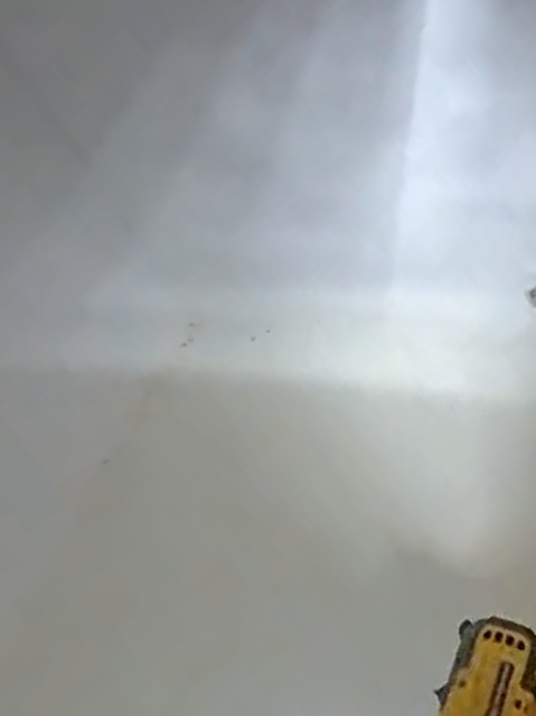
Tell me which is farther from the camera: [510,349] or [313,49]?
[510,349]

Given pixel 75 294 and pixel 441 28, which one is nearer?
pixel 441 28

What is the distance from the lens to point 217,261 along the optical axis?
2.987 feet

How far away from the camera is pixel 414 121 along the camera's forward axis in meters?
0.65

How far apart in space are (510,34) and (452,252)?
238mm

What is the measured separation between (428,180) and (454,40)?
146mm

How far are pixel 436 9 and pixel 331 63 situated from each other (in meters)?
0.10

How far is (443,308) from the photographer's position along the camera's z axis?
2.679ft

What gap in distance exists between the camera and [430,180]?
0.70 m

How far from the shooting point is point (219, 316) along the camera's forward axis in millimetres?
958

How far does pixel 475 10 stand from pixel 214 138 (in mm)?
285

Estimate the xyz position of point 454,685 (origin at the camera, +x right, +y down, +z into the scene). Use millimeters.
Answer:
(113, 194, 507)

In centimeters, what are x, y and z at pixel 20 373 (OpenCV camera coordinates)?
(-23.8, 1.2, 86.3)

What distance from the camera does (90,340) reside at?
914mm

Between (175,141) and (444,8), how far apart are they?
0.31 metres

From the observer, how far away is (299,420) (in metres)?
0.83

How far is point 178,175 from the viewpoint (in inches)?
32.21

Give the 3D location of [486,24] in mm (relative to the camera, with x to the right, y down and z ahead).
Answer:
(153, -235, 555)

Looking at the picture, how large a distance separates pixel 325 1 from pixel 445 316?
35.6cm

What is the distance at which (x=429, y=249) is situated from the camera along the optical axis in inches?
30.13
